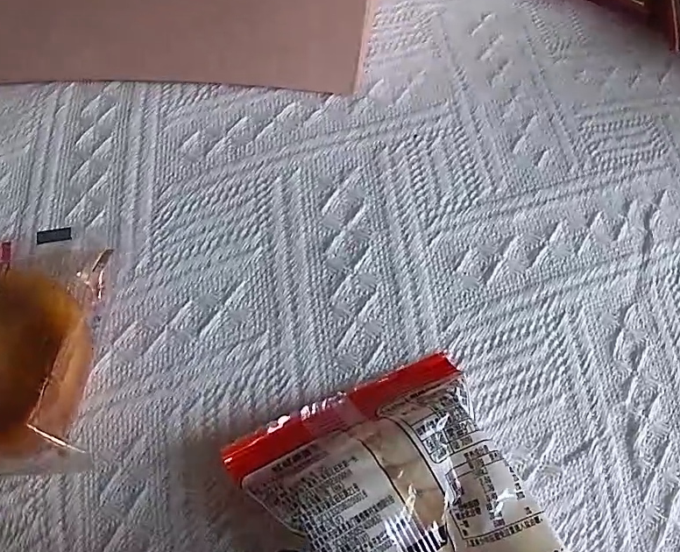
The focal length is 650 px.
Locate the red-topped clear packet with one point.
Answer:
(407, 492)

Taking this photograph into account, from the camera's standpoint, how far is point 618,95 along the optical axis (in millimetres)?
241

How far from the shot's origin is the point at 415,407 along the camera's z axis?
0.16 metres

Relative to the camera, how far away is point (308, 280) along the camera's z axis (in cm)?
19.3

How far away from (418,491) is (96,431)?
90 millimetres

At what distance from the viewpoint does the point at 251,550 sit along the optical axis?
155 mm

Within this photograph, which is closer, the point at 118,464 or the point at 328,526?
the point at 328,526

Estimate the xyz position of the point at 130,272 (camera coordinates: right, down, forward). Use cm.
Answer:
(-6.4, -0.3, 19.2)

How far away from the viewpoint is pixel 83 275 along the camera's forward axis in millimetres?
185

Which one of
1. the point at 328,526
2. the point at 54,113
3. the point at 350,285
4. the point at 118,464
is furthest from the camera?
the point at 54,113

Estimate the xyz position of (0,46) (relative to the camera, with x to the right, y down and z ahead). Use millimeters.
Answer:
(-127, -91, 211)

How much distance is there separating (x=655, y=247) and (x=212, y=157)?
0.15 meters

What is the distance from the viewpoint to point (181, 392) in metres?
0.17

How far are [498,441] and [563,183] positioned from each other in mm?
96

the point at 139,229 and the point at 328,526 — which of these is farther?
the point at 139,229

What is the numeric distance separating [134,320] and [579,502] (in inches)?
5.40

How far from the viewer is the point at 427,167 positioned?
0.705ft

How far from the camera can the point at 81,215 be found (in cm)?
20.1
